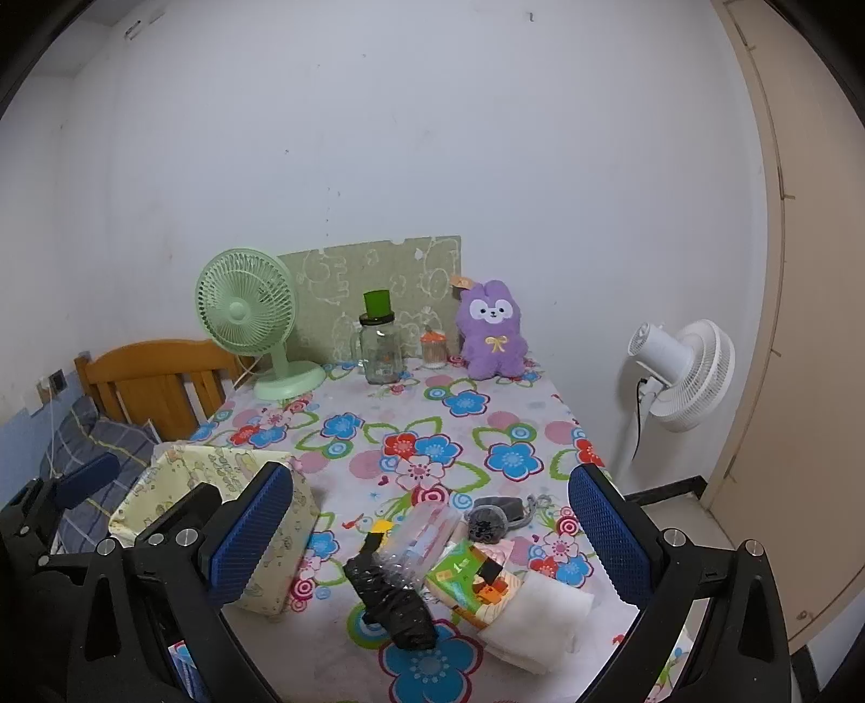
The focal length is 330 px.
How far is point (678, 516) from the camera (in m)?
0.989
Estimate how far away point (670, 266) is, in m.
0.705
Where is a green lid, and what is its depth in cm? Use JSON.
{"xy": [377, 301], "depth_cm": 62.9}
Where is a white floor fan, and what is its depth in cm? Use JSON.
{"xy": [689, 367], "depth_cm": 59.9}
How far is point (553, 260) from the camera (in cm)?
71.8
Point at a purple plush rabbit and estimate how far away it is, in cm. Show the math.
Pixel: (487, 316)
Opposite edges: (463, 336), (519, 325)
Span in pixels = √((519 - 463)² + (336 - 325)²) = 57 px
Real span ≈ 12.1 cm
Distance = focal length × real span / span in pixels = 330 × 12.1 / 57 = 70.1 cm
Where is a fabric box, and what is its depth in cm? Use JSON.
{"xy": [181, 467], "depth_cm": 33.5}
